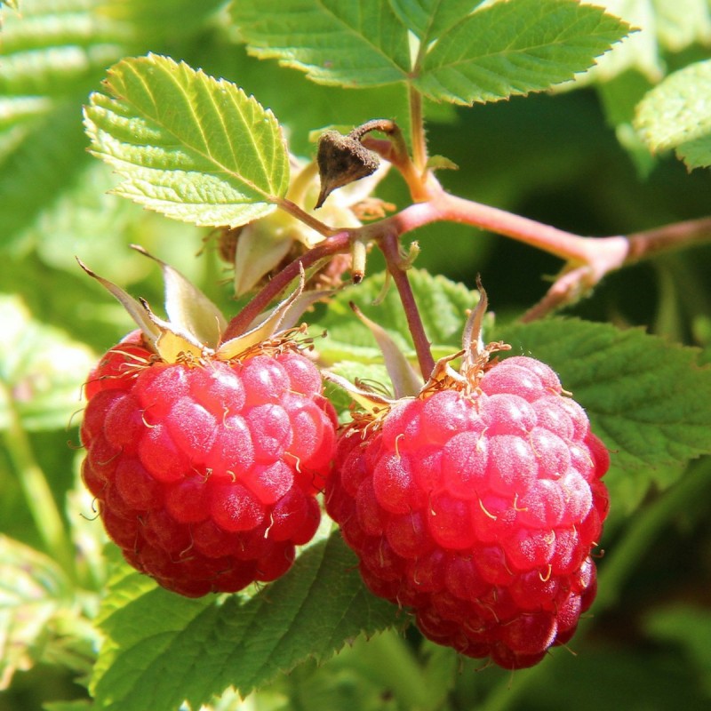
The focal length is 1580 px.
What's the grasp width for the serrated green leaf at 187,143 in inches?
0.4
How big is the thorny stem at 408,303 along its longest side in inches?
0.4
Jaw opening for the raspberry at 478,508 in inches?
0.7
Tell me the distance from the camera to the raspberry at 478,508. I need it in inches.
4.3
